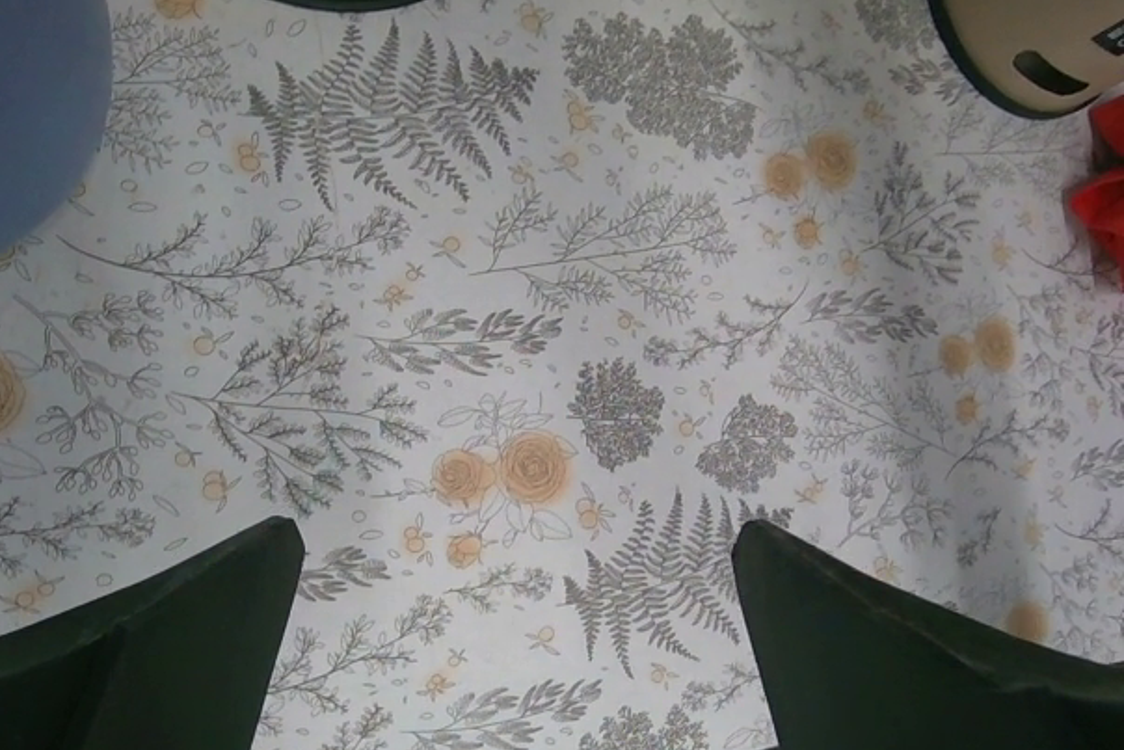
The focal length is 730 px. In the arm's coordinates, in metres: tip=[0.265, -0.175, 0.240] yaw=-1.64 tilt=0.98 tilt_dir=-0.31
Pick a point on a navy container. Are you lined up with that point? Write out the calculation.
Navy container: pixel (21, 51)
Spot straight below the gripper: (369, 504)
Offset right in the picture ≈ -0.121 m
Offset up in the picture ≈ 0.137 m
Picture right, in the arm's axes = (cos(yaw), sin(yaw)) = (cos(-1.64), sin(-1.64)) = (-0.069, -0.998)
Picture up, in the arm's axes = (-sin(yaw), cos(yaw)) = (0.998, -0.069)
Move = offset right × picture right + offset up × picture up = -0.121 × (-0.069, -0.998) + 0.137 × (0.998, -0.069) = (0.145, 0.111) m
Target = tip + move = (0.265, -0.175) + (0.145, 0.111) = (0.410, -0.064) m
Length of the move = √(0.145² + 0.111²) = 0.183 m
Lined up (within 0.02 m)? 0.183 ≥ 0.02, so no
